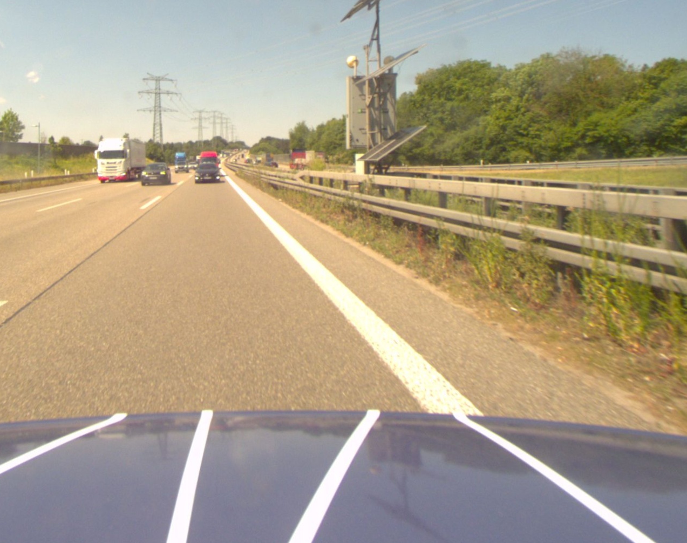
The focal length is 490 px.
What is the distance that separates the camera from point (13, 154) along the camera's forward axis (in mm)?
62372

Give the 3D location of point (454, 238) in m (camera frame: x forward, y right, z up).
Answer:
(7.72, 1.45, 0.52)

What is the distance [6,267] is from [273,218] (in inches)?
307

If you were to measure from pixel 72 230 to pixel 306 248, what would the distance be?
21.2 feet

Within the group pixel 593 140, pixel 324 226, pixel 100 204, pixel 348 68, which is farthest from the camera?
pixel 593 140

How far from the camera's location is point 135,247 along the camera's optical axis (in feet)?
30.3

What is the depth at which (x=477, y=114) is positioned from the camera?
84.6 meters

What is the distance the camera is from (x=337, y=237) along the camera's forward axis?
35.5 ft

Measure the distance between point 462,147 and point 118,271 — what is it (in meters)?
78.0

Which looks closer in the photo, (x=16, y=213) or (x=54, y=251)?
(x=54, y=251)

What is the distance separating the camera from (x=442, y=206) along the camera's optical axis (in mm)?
8802

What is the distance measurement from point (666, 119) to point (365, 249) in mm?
54662

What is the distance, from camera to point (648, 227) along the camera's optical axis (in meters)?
5.04

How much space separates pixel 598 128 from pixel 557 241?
60494 millimetres

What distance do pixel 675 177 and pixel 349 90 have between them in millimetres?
27753

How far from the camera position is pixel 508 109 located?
71305mm

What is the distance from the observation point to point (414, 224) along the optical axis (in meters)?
8.89

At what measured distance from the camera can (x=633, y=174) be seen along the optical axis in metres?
39.0

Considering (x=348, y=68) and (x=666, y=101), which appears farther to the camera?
(x=666, y=101)

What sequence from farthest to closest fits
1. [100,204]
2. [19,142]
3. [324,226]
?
[19,142], [100,204], [324,226]

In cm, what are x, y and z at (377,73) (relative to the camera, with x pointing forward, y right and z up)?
(1307, 90, 522)

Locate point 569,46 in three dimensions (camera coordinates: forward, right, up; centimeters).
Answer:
(6209, 2535, 2636)
